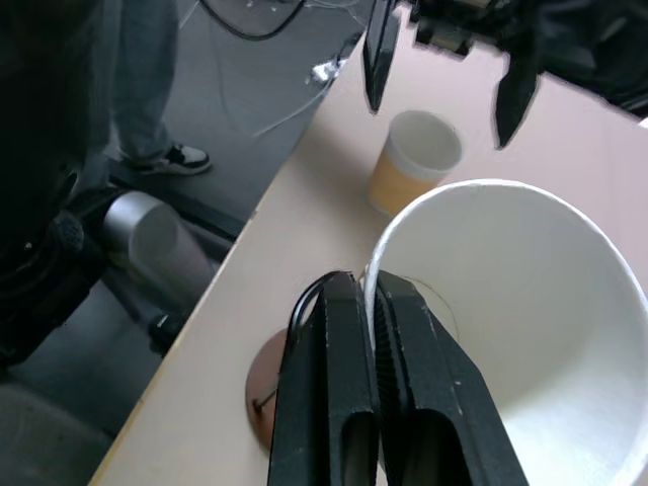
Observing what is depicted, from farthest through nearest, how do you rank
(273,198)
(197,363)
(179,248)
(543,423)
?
1. (179,248)
2. (273,198)
3. (197,363)
4. (543,423)

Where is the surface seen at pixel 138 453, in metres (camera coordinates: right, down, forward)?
(-0.118, 0.138, 0.259)

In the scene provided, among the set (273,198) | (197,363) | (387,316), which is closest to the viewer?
(387,316)

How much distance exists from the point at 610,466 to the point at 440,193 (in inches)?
2.75

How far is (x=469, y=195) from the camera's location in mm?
95

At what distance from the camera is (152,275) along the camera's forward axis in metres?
0.466

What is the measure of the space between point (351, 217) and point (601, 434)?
30.9 cm

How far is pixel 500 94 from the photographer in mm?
224

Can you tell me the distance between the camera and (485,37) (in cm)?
22.8

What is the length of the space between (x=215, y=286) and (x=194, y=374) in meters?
0.071

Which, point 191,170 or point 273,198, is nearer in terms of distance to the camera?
point 273,198

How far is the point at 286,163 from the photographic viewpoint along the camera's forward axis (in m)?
0.404

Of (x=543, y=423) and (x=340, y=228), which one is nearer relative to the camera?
(x=543, y=423)

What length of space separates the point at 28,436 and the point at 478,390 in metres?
0.450

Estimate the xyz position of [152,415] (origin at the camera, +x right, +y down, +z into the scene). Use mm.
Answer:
(-113, 118, 270)

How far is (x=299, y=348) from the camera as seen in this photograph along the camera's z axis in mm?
69

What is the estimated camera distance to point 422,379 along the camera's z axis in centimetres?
6.1

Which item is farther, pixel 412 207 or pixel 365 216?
pixel 365 216

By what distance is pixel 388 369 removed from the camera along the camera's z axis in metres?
0.066

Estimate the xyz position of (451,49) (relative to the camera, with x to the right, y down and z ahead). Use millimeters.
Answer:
(80, -118, 241)

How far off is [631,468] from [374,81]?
0.643 feet

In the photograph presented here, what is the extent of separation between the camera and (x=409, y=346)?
6.5cm

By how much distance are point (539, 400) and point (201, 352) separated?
0.243 metres
